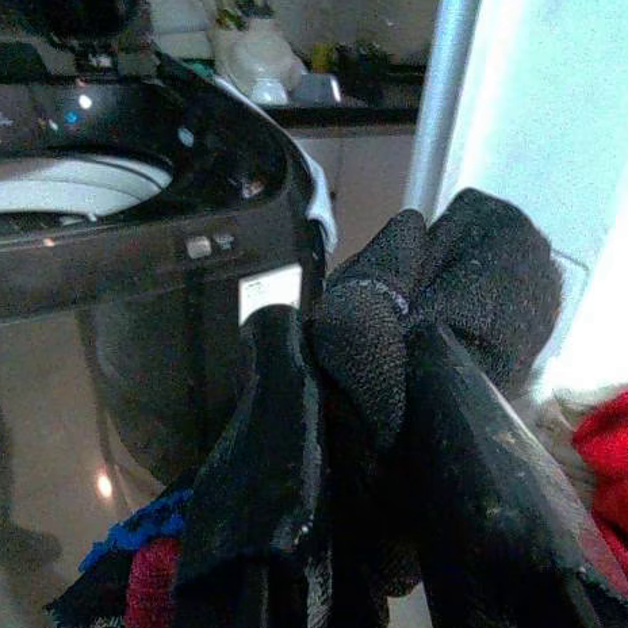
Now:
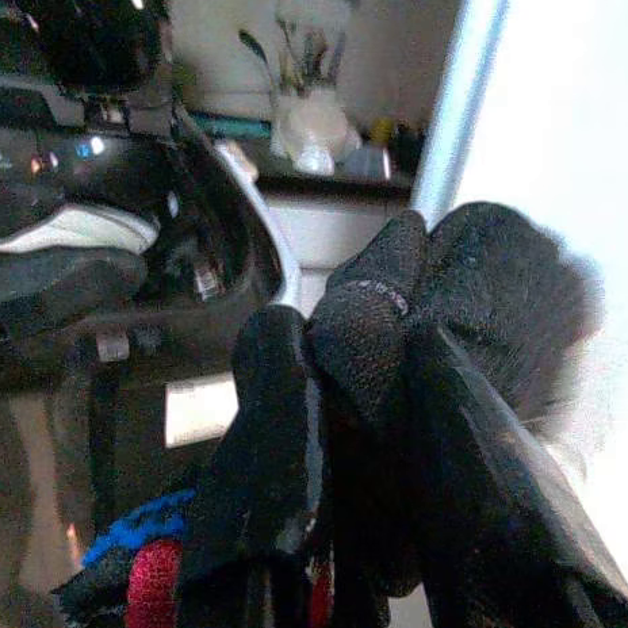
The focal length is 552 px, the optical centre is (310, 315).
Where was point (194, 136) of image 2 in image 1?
[186, 71]
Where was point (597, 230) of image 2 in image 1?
[578, 80]
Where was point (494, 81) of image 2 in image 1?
out of view
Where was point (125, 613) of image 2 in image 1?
on the gripper
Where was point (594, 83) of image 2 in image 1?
out of view
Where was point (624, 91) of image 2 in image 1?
out of view
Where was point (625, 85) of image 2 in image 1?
out of view
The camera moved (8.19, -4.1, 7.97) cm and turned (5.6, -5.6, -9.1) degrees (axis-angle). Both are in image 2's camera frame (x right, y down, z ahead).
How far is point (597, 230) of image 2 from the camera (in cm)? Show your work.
In image 1: (578, 80)
Lens distortion: small
With the camera's turn undone = (578, 80) rotated by (-5.6, 5.6, 9.1) degrees = (669, 180)
Shift in x = 669 - 597 = 72 px
Pixels from centre = 669 - 310 = 359 px
Depth = (focal length * move right - pixels from centre * move ahead) / shift = (552 * 8.19 - 359 * 7.97) / 72 = (4520.88 - 2861.23) / 72 = 1659.65 / 72 = 23.1 cm
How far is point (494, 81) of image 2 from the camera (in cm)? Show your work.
In image 1: out of view, so can't triangulate
Estimated depth ~ 27.4 cm
